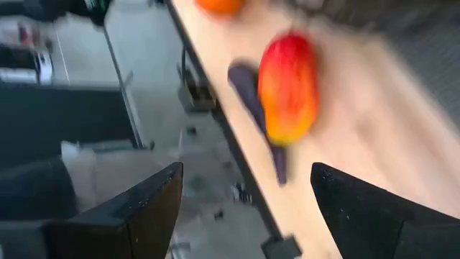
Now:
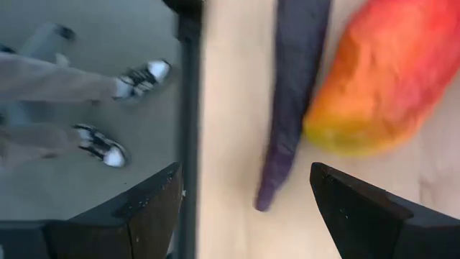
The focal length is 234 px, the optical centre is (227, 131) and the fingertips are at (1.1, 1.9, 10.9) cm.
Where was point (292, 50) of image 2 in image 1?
[252, 106]
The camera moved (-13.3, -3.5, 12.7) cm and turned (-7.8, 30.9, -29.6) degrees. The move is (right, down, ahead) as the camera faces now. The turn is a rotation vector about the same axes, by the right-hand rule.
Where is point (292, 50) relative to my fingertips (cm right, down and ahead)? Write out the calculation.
Same point in image 1: (252, 106)
Lens distortion: small
Corrected for the turn = (252, 106) rotated by (7.8, -30.9, 29.6) degrees = (144, 53)
Shift in x = 144 - 292 = -148 px
Pixels from centre = 144 - 227 = -83 px
Depth = (focal length · move right - pixels from centre · move ahead) / shift = (234 · (-13.3) - (-83) · 12.7) / (-148) = (-3112.2 - (-1054.1)) / (-148) = -2058.1 / (-148) = 13.9 cm
Right of the camera = (x - centre x) · depth / focal length = (292 - 227) · 13.9 / 234 = 3.9 cm
Down from the camera = (y - centre y) · depth / focal length = (50 - 131) · 13.9 / 234 = -4.8 cm
Offset = (right, down, depth) - fingertips = (3.9, -4.8, 13.9) - (1.1, 1.9, 10.9) = (2.8, -6.7, 3.0) cm
Between the fingers? no
